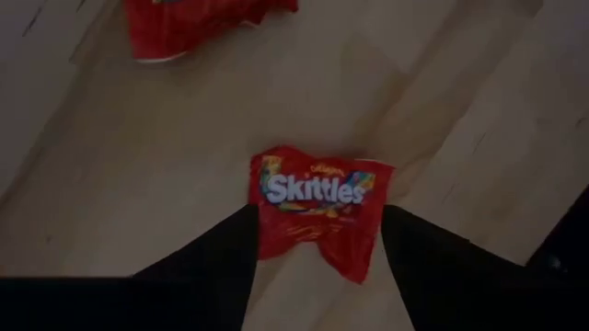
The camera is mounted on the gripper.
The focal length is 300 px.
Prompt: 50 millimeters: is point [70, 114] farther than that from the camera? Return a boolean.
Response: true

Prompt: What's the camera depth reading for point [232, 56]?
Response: ~144 millimeters

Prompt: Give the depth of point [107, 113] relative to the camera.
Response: ~136 millimeters

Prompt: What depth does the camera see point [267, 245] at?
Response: ~168 millimeters

